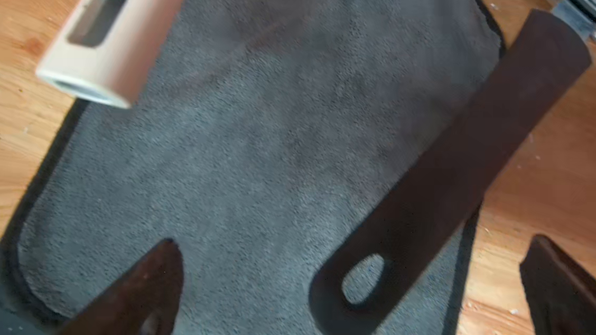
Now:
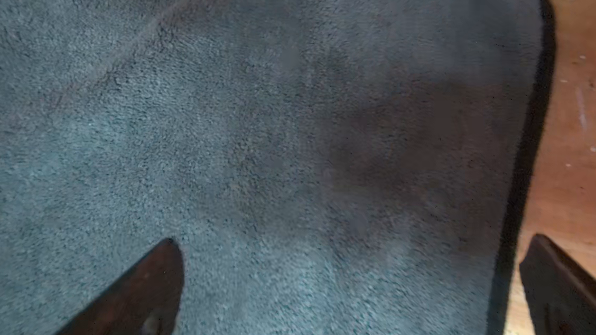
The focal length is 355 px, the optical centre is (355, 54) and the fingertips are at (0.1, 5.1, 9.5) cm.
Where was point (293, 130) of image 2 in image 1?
[327, 125]
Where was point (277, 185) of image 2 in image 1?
[314, 162]
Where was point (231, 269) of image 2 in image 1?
[278, 217]
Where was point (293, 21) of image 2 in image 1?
[332, 52]
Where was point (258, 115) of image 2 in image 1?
[304, 113]
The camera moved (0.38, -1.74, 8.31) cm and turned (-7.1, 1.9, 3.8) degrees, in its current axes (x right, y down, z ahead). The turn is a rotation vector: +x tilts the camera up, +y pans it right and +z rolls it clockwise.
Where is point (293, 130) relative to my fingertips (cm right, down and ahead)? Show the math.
In image 1: (327, 125)
Lens distortion: small
Without the rotation = (327, 125) rotated by (7.1, -1.9, -3.8) degrees = (319, 82)
Shift in y = 82 - 130 = -48 px
Pixels from centre = 82 - 54 = 28 px
Depth = (focal length * move down - pixels from centre * move ahead) / shift = (355 * (-1.74) - 28 * 8.31) / (-48) = (-617.7 - 232.68) / (-48) = -850.38 / (-48) = 17.7 cm
Right of the camera: about -3.1 cm
Down from the camera: about 3.5 cm
From the fingertips = (right, down, depth) - fingertips = (-3.1, 3.5, 17.7) - (0.1, 5.1, 9.5) = (-3.2, -1.6, 8.2) cm
Would closing now pinch that exact spot? no
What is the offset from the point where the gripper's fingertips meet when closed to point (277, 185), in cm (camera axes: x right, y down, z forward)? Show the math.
In image 1: (314, 162)
Lens distortion: small
Without the rotation = (314, 162) rotated by (7.1, -1.9, -3.8) degrees = (309, 119)
Shift in y = 119 - 185 = -66 px
Pixels from centre = 119 - 54 = 65 px
Depth = (focal length * move down - pixels from centre * move ahead) / shift = (355 * (-1.74) - 65 * 8.31) / (-66) = (-617.7 - 540.15) / (-66) = -1157.85 / (-66) = 17.5 cm
Right of the camera: about -3.9 cm
Down from the camera: about 6.1 cm
From the fingertips = (right, down, depth) - fingertips = (-3.9, 6.1, 17.5) - (0.1, 5.1, 9.5) = (-4.0, 1.0, 8.0) cm
Would closing now pinch that exact spot? no
